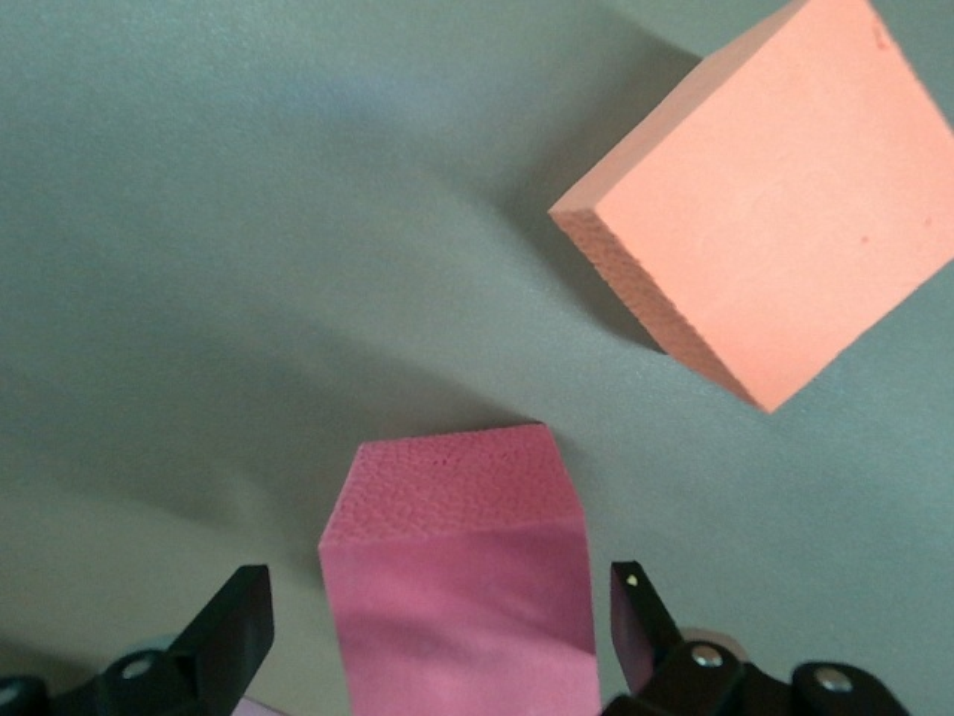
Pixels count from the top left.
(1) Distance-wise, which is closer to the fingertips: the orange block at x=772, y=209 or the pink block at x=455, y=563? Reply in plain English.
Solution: The jaws are nearer to one of the orange block at x=772, y=209 and the pink block at x=455, y=563, namely the pink block.
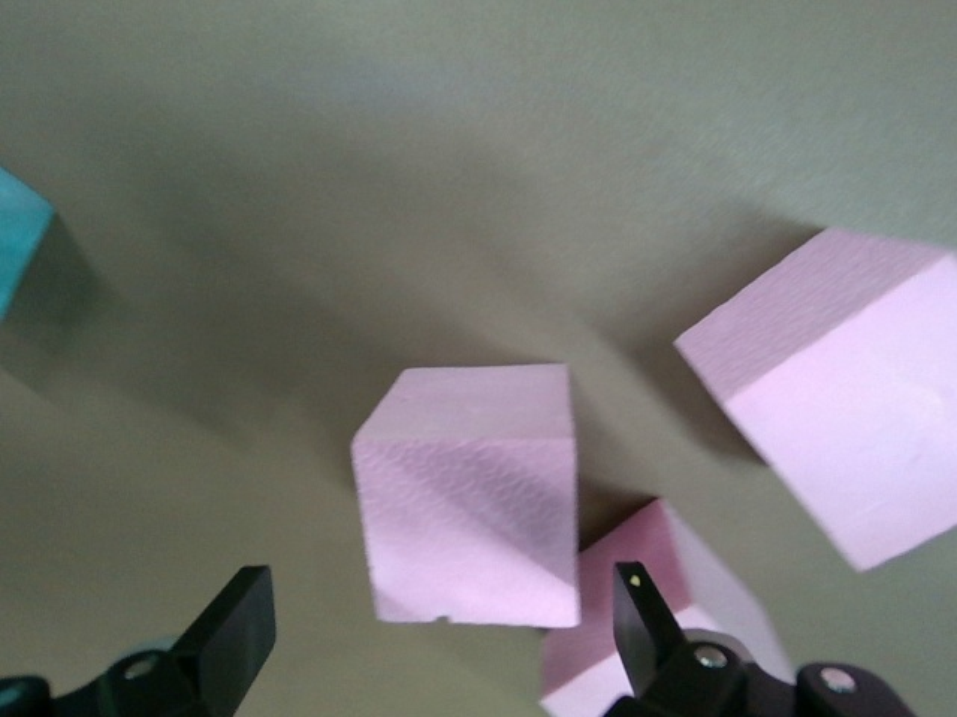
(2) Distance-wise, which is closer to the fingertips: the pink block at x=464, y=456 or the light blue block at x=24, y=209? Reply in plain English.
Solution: The jaws are nearer to one of the pink block at x=464, y=456 and the light blue block at x=24, y=209, namely the pink block.
